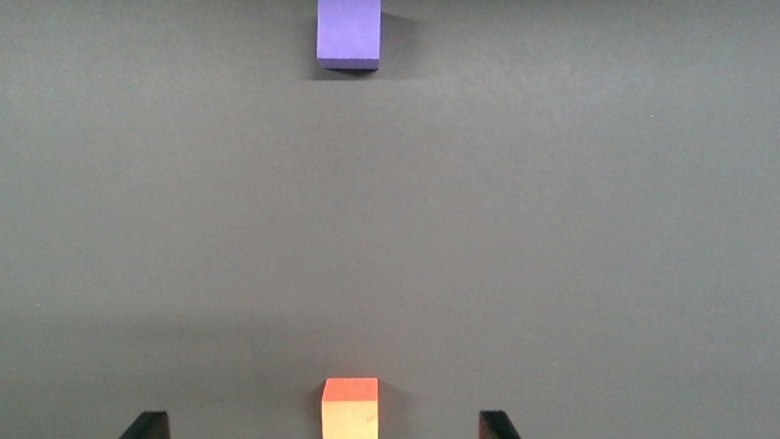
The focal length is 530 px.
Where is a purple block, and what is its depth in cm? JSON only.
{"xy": [349, 18], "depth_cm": 52.0}
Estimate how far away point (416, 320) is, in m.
0.614
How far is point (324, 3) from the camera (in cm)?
51.7
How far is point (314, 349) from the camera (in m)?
0.626
